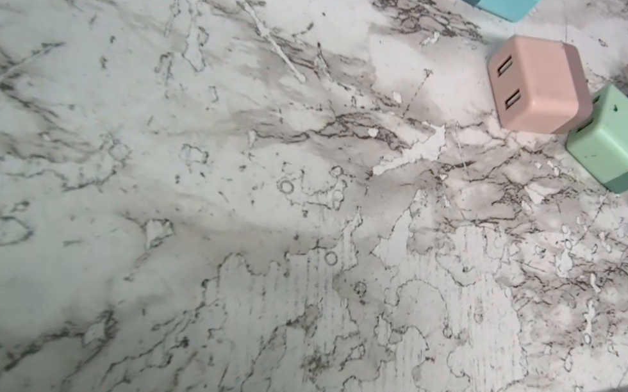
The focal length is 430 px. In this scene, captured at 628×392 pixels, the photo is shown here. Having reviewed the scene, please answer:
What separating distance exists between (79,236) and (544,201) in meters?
0.20

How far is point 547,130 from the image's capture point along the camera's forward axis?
22.0 centimetres

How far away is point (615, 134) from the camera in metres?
0.21

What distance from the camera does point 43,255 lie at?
146 millimetres

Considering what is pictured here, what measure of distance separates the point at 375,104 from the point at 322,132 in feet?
0.10

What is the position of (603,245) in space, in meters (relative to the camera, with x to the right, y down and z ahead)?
(0.165, 0.025, 0.216)

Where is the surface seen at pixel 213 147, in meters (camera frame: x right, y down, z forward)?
(-0.034, -0.015, 0.172)

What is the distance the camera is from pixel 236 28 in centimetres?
19.1

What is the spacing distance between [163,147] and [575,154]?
0.685 ft

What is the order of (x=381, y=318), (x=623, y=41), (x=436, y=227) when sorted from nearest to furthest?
(x=381, y=318)
(x=436, y=227)
(x=623, y=41)

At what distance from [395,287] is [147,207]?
0.09 metres

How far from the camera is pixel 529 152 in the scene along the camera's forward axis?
221mm

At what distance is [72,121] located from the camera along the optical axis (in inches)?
6.36

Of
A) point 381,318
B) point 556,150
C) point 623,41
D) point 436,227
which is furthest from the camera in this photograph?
point 623,41

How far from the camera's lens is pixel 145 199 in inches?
6.26

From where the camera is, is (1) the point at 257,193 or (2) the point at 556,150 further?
(2) the point at 556,150

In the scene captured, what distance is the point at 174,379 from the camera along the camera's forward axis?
0.14 metres

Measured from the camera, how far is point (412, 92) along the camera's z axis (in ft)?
0.69

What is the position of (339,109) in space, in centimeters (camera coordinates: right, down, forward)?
(1.3, -3.4, 19.3)

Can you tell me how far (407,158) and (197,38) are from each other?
0.10 m

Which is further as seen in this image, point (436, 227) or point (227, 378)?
point (436, 227)

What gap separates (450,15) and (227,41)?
121 mm

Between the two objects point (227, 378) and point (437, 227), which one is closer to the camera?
point (227, 378)
